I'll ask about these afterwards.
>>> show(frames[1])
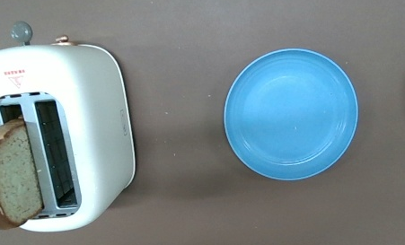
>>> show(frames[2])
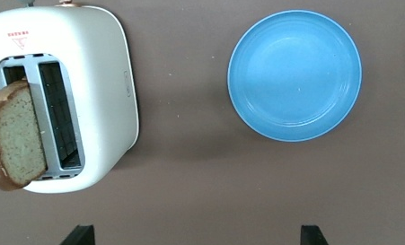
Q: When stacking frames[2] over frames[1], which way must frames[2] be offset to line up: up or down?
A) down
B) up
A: A) down
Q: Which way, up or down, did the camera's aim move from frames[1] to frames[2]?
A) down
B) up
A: A) down
